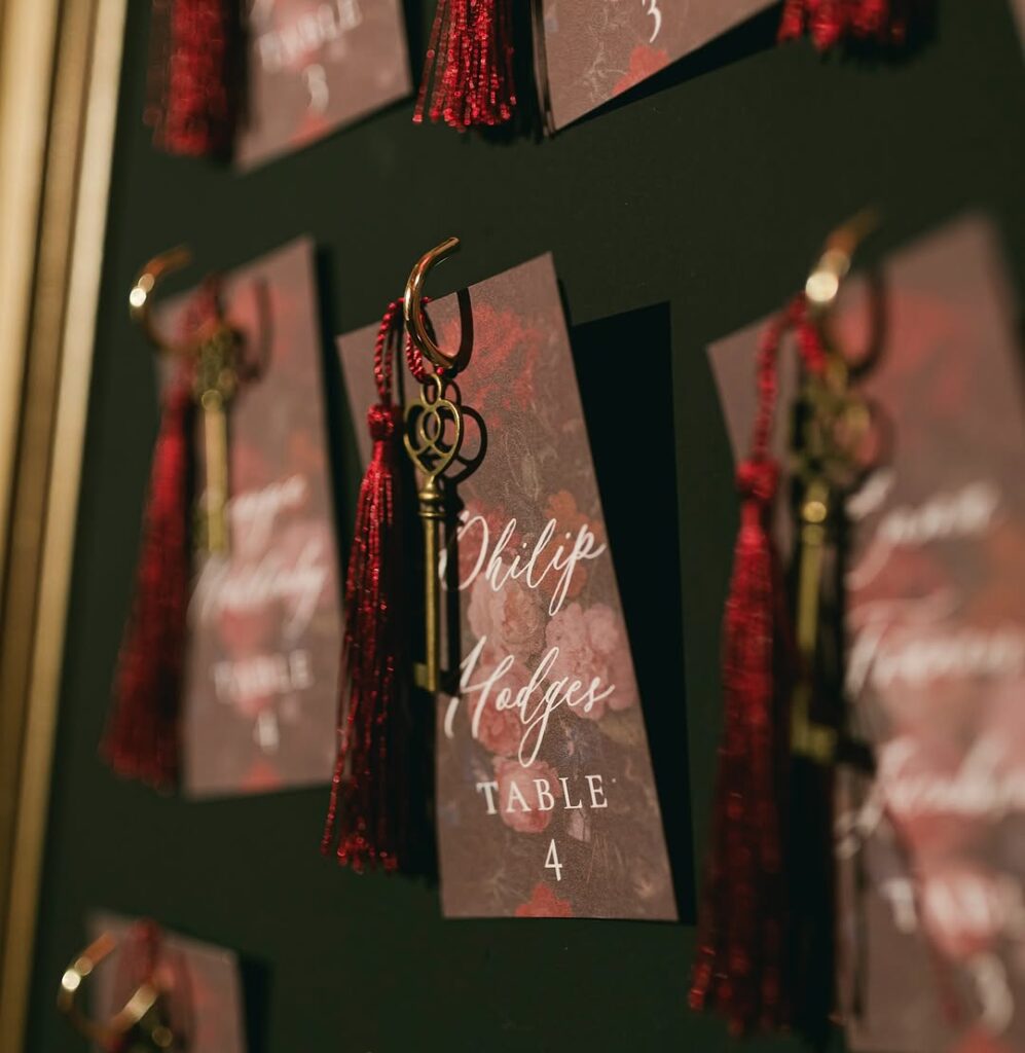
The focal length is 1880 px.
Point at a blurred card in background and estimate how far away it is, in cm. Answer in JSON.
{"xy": [269, 555], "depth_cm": 43.5}
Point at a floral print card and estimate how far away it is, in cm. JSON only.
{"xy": [535, 641], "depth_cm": 36.8}
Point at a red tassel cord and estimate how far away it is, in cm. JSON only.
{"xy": [754, 749], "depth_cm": 32.7}
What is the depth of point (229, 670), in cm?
44.4
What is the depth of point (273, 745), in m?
0.430
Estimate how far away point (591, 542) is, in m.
0.357
